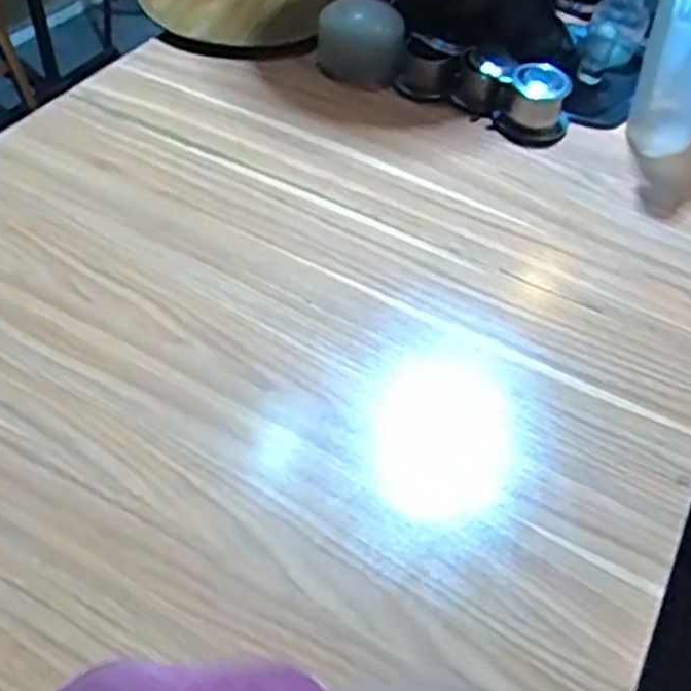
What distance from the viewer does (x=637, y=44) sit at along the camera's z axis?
1072mm

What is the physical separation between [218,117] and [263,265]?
0.262 metres

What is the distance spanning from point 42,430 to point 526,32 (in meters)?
0.778

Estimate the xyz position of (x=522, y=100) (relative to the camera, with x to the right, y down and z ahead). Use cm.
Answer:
(21.5, -29.7, 96.1)

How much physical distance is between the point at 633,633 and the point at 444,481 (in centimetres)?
17.4

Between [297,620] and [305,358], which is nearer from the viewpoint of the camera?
[297,620]

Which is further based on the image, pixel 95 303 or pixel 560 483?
pixel 95 303

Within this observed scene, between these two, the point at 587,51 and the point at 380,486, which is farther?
the point at 587,51

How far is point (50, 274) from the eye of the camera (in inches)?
30.69

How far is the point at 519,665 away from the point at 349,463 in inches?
7.75

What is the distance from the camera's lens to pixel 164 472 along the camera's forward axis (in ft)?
2.119

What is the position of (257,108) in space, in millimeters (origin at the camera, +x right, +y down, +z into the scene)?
(-108, -293, 991)

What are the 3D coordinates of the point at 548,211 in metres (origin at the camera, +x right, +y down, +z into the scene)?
(0.226, -0.150, 0.887)

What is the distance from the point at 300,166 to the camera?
0.924m

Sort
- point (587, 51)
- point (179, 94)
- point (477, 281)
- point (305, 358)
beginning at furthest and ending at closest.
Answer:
point (587, 51)
point (179, 94)
point (477, 281)
point (305, 358)

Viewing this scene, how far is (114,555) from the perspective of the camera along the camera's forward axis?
0.600 meters

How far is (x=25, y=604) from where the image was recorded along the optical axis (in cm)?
57.6

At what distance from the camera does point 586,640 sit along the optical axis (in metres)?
0.573

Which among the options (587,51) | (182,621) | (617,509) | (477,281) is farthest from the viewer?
(587,51)

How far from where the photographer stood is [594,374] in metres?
0.736

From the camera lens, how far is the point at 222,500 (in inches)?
24.92

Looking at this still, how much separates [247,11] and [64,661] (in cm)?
85.1

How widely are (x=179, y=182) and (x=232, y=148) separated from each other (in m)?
0.089
